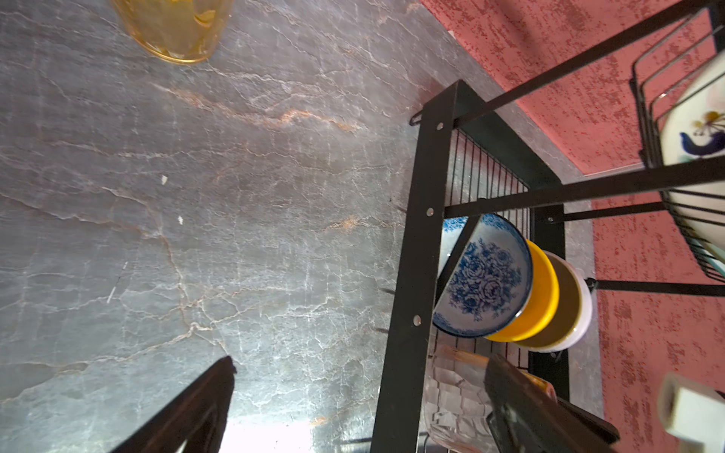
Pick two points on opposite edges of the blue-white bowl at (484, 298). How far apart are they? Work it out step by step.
Physical span ≈ 10.2 cm
Edge pixels: (464, 337), (518, 231)
Apparent span = √((518 - 464)² + (337 - 231)²) = 119 px
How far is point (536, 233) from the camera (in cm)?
42.8
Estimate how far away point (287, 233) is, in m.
0.23
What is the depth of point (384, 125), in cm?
31.1
